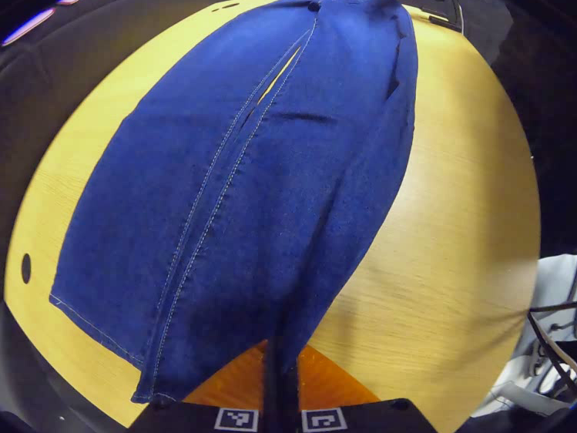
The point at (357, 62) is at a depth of 22.0 centimetres.
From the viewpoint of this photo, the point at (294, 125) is 19.7 centimetres away.
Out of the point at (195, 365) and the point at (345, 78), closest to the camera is the point at (195, 365).
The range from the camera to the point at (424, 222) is 17.3 centimetres.
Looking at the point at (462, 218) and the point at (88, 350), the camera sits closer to the point at (462, 218).
